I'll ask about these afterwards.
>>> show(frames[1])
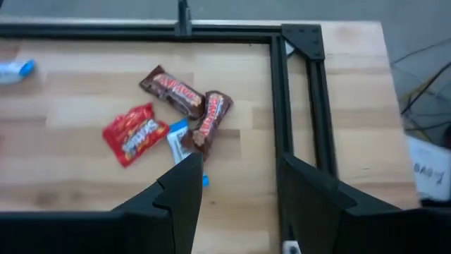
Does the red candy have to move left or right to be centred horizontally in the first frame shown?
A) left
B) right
B)
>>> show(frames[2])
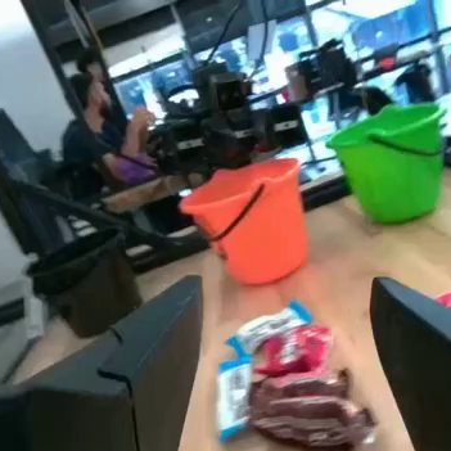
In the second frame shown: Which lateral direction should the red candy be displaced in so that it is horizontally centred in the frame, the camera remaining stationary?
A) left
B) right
A)
